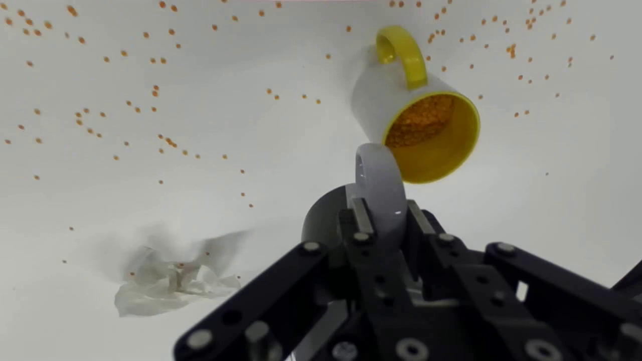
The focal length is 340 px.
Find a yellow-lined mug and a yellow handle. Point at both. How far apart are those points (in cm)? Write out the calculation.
Yellow-lined mug: at (418, 118), depth ≈ 29.7 cm
Yellow handle: at (395, 41), depth ≈ 25.4 cm
Offset in the image plane ≈ 5.7 cm
Depth offset = 29.7 − 25.4 = 4.3 cm
Distance = √(offset in the image plane² + depth offset²) = √(5.7² + 4.3²) = 7.1 cm
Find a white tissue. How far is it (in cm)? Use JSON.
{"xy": [168, 285], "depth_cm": 41.1}
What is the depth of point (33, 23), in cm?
26.6
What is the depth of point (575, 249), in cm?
54.6
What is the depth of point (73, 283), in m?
0.421
